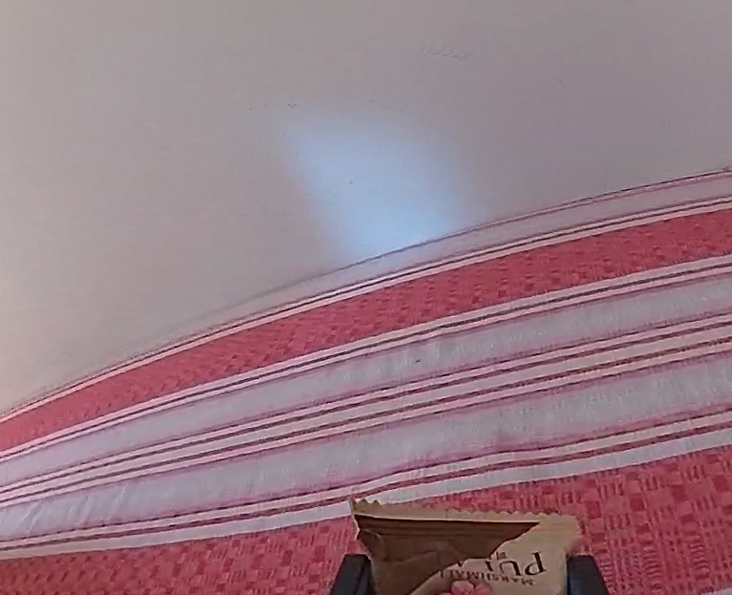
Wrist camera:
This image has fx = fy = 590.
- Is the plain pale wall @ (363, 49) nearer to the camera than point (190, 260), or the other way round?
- I'd say the plain pale wall @ (363, 49).
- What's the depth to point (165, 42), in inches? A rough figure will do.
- Approximately 13 in.
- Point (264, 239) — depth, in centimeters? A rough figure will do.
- About 39 cm from the camera.
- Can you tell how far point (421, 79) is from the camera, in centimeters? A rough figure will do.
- I'd say 32 cm.
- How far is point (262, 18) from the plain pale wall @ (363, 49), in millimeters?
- 62 mm
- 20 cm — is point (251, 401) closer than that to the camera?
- No
